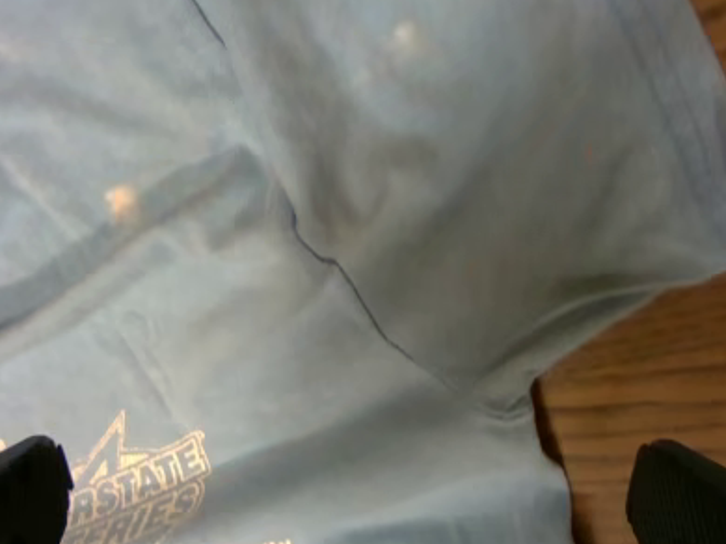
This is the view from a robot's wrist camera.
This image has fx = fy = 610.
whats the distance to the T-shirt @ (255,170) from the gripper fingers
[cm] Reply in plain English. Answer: The T-shirt @ (255,170) sits 11.6 cm from the gripper's fingertips.
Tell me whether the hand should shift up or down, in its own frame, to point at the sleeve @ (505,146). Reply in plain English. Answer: In the tool frame, pointing straight at the sleeve @ (505,146) requires the gripper to move up.
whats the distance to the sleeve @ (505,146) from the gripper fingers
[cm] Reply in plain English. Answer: The sleeve @ (505,146) sits 10.7 cm from the gripper's fingertips.
